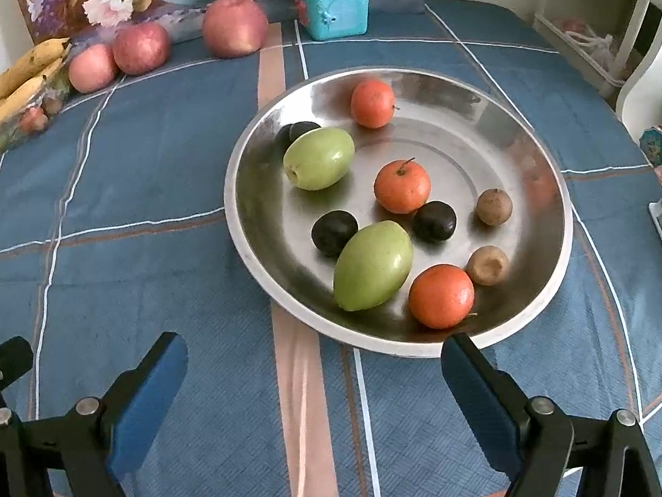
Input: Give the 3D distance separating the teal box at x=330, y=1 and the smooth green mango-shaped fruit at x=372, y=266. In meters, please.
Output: Approximately 0.300 meters.
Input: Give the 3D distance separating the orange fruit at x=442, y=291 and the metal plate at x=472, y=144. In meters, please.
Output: Approximately 0.147 meters.
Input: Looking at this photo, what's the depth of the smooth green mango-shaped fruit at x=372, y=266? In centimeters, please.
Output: I'd estimate 16.8 centimeters.
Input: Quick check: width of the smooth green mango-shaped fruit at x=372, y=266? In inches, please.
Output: Roughly 1.4 inches.
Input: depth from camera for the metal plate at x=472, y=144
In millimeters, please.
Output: 240 millimeters from the camera.
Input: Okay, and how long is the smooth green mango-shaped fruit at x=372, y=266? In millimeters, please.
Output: Roughly 52 millimeters at its longest.
